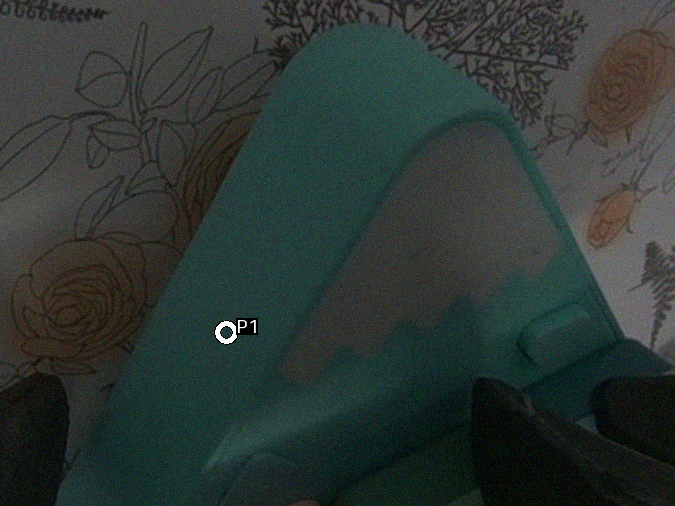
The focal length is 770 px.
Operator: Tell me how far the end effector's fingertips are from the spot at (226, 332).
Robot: ~29 millimeters
